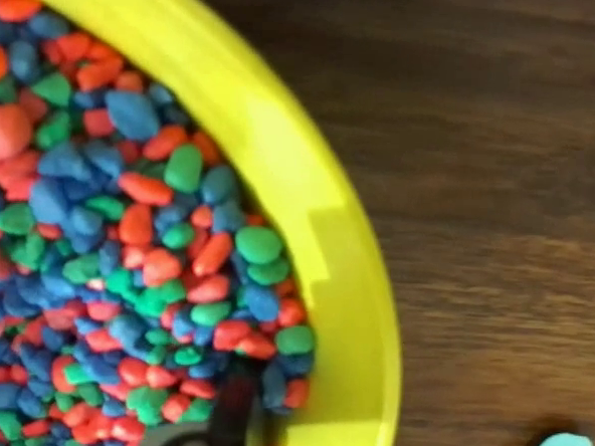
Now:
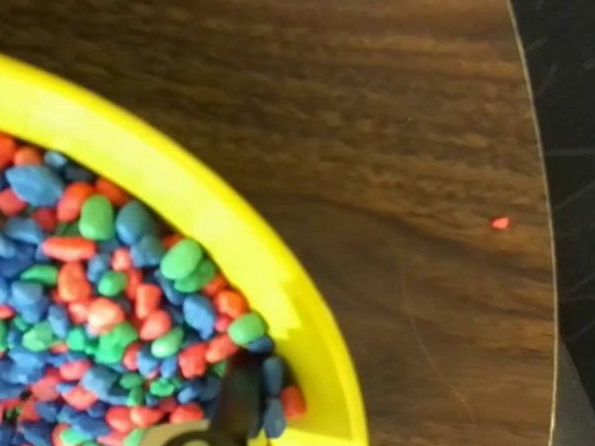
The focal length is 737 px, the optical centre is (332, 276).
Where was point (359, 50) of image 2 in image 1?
out of view
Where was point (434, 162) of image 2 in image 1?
out of view
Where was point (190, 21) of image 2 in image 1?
out of view
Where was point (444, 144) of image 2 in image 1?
out of view
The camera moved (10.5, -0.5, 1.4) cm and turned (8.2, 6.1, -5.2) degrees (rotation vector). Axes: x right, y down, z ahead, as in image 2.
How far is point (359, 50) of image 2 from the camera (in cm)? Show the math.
In image 1: out of view, so can't triangulate
Estimated depth ≈ 17.8 cm
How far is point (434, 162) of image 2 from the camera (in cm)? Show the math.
In image 1: out of view, so can't triangulate
Estimated depth ≈ 19.5 cm
